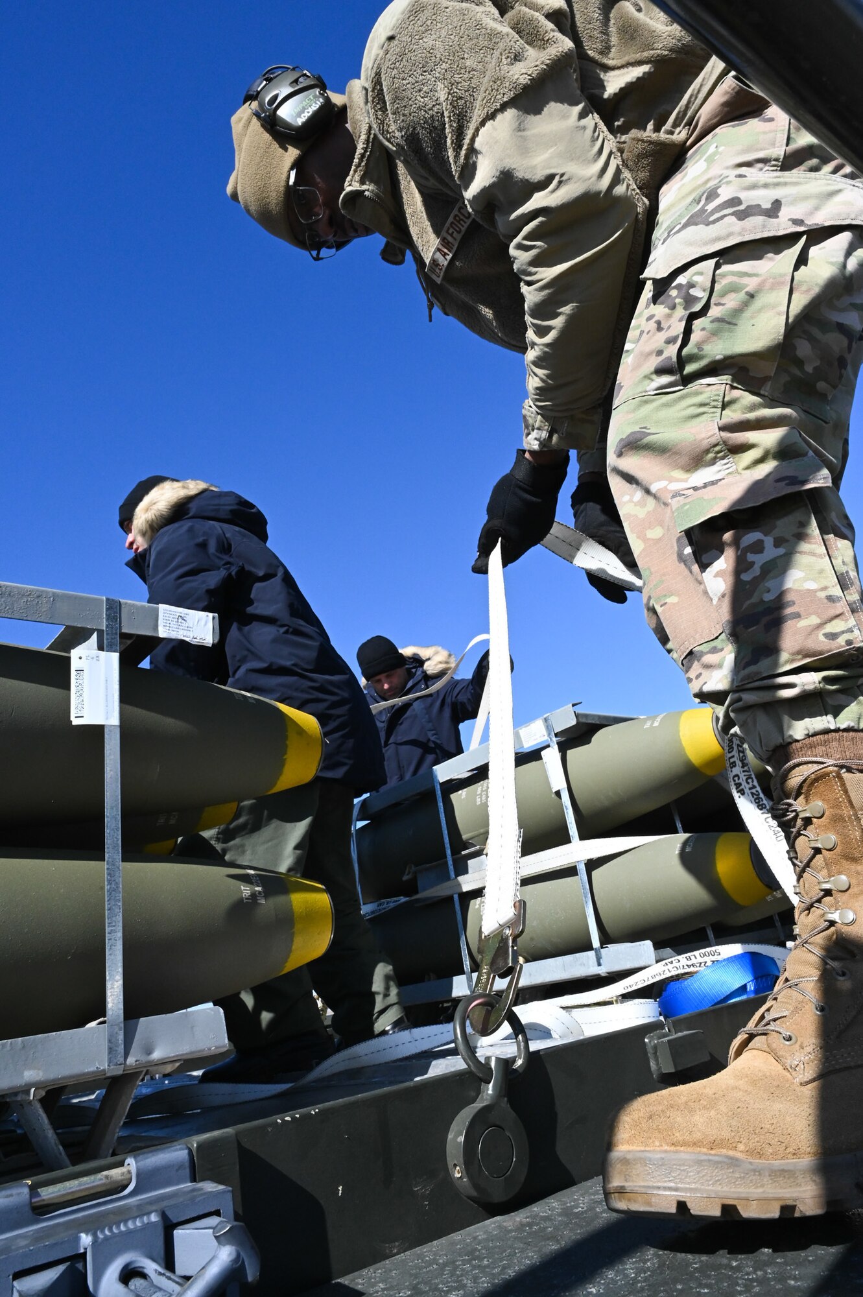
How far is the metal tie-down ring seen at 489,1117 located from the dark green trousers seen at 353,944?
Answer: 1.64 m.
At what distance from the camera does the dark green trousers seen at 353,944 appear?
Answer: 3.08 m.
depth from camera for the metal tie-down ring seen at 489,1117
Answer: 1.46 m.
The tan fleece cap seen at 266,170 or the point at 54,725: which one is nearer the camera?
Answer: The point at 54,725.
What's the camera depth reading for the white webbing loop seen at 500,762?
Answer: 1.72 m.
